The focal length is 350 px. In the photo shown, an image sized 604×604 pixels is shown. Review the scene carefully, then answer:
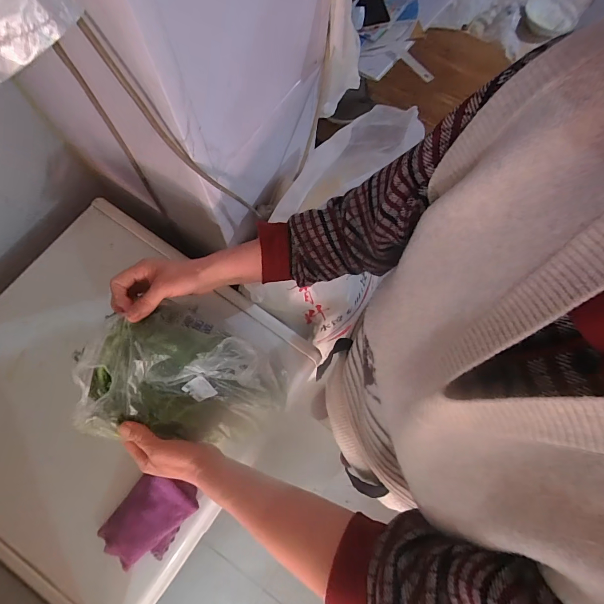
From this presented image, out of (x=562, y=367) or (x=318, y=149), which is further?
(x=318, y=149)

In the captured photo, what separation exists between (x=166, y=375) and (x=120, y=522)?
27.4 centimetres

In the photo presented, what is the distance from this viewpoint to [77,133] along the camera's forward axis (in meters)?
0.596

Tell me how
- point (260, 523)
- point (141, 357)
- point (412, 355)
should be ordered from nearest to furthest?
1. point (412, 355)
2. point (260, 523)
3. point (141, 357)

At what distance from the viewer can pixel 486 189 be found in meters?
0.226

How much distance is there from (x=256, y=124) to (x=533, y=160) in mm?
593

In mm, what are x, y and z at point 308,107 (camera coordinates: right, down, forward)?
(11, -339, 603)

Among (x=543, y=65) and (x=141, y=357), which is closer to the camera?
(x=543, y=65)

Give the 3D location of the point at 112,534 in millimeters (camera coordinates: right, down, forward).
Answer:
(-287, 351, 524)

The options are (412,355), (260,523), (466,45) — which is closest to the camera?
(412,355)

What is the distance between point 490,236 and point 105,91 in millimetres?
435

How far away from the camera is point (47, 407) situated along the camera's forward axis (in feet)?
2.000

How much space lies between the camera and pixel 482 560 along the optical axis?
0.232m

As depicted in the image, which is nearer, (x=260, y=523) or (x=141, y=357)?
(x=260, y=523)

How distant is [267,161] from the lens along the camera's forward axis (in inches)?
24.38

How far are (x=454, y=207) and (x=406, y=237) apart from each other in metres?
0.100

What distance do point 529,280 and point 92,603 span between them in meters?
0.740

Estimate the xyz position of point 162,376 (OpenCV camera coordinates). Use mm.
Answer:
(-179, 96, 445)

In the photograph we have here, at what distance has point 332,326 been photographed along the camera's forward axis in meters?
0.749

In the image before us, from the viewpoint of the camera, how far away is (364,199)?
41.4 centimetres

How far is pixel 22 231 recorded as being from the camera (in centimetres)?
71.8

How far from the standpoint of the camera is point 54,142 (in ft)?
2.139

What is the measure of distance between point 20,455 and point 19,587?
18.5 cm
